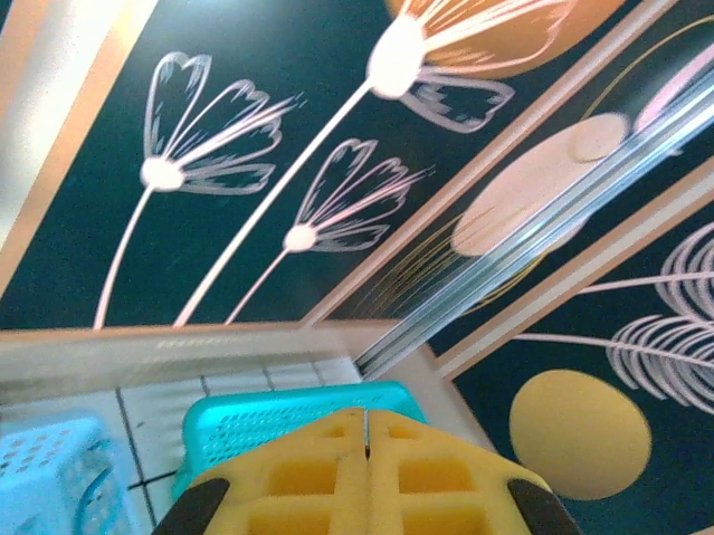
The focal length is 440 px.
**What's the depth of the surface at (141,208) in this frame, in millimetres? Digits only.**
272

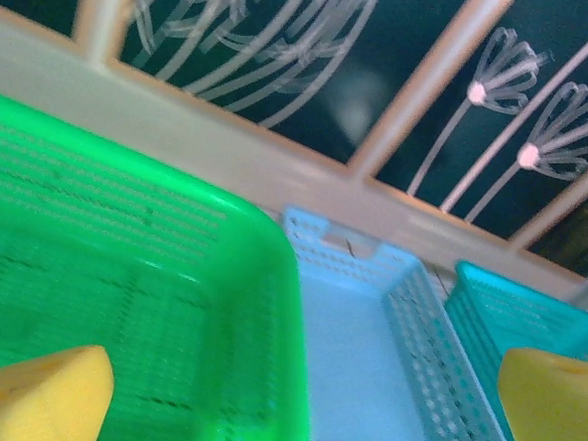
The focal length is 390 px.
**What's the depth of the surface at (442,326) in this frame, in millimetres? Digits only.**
459

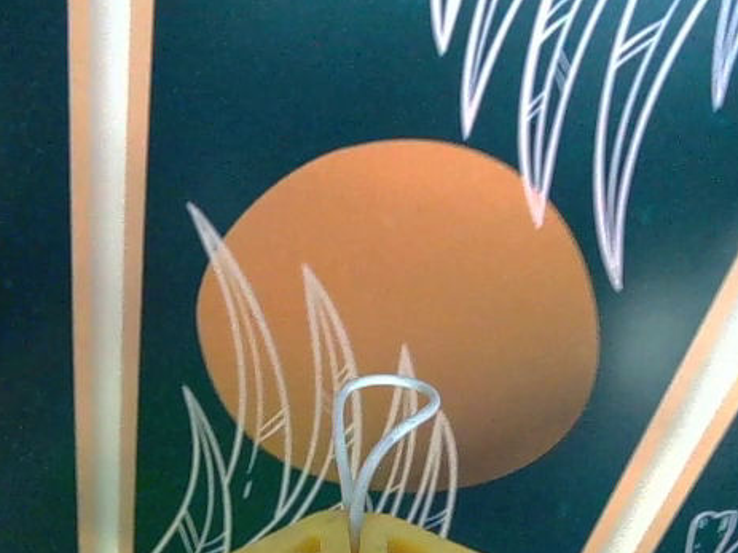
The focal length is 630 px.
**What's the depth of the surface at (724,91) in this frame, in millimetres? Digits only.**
298

